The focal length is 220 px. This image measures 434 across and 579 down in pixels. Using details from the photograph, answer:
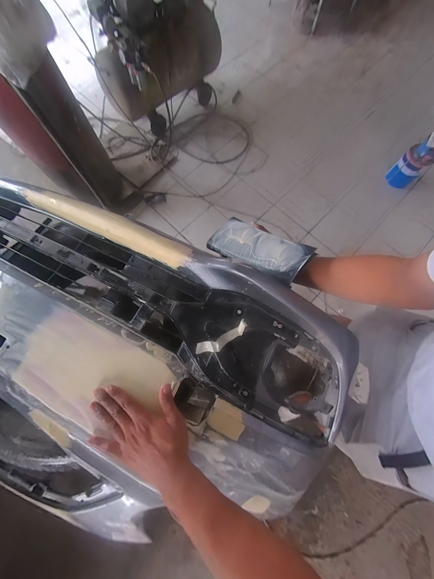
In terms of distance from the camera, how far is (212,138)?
70.20 inches

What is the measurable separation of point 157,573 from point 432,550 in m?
1.370

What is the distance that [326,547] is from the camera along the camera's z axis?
3.594ft

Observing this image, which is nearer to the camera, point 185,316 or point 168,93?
point 185,316

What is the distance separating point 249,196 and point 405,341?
1.357 m

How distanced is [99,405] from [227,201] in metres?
1.498

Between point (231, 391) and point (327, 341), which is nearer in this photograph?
point (231, 391)

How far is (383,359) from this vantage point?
0.595m

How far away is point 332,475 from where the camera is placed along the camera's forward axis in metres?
1.141

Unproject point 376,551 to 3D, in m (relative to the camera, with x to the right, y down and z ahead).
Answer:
(0.783, 1.281, 1.085)

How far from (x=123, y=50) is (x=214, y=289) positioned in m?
1.618

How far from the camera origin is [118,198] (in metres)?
1.560

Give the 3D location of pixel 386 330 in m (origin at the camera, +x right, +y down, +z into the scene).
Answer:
(0.463, 0.112, 0.603)

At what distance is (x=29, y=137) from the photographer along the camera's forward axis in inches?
41.51

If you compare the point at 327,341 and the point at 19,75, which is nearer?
the point at 327,341

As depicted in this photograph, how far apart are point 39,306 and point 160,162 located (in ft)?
5.086

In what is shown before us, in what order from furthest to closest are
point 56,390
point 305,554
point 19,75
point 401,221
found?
point 401,221 → point 305,554 → point 19,75 → point 56,390

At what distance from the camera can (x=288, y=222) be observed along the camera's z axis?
1.573 metres

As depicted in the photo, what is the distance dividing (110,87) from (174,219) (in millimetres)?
893

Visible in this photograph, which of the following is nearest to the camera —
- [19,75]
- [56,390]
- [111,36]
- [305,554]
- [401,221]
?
[56,390]

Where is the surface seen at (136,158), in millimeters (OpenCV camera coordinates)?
(-600, -977, 1650)

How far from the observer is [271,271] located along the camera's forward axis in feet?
1.464

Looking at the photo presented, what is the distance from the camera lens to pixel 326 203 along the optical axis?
1649 millimetres
